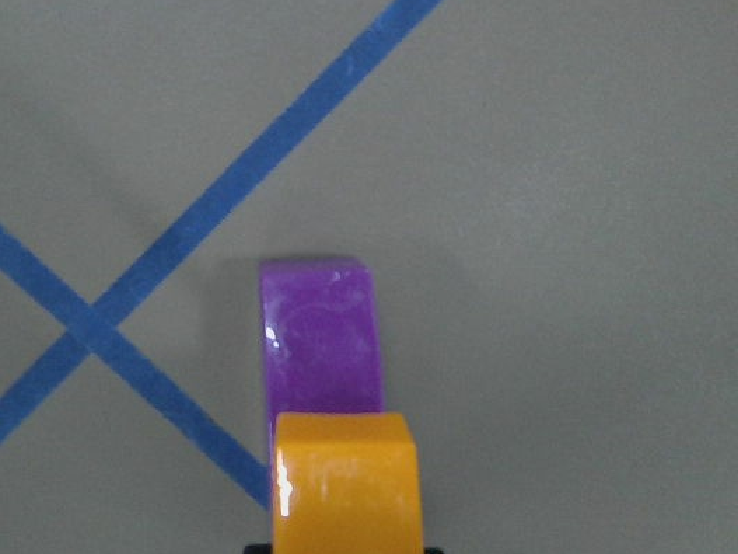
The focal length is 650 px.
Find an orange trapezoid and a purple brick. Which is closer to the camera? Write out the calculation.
Orange trapezoid: pixel (347, 487), depth ≈ 13.5 cm
Purple brick: pixel (321, 338), depth ≈ 16.7 cm
Compare the depths: 13.5 < 16.7
Answer: orange trapezoid
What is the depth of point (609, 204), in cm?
19.9
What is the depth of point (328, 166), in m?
0.192
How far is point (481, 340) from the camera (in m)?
0.201
